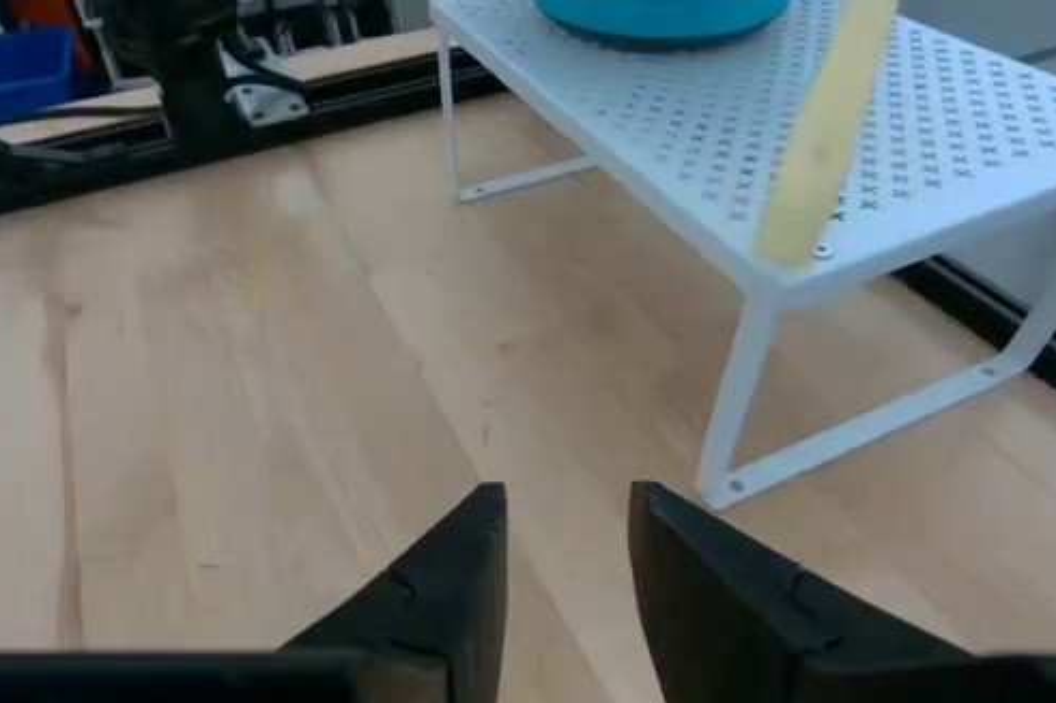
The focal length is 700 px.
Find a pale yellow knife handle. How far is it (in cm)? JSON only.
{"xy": [807, 190], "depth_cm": 21.0}
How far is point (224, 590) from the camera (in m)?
0.307
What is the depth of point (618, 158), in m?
0.290
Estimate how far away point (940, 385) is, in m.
0.372
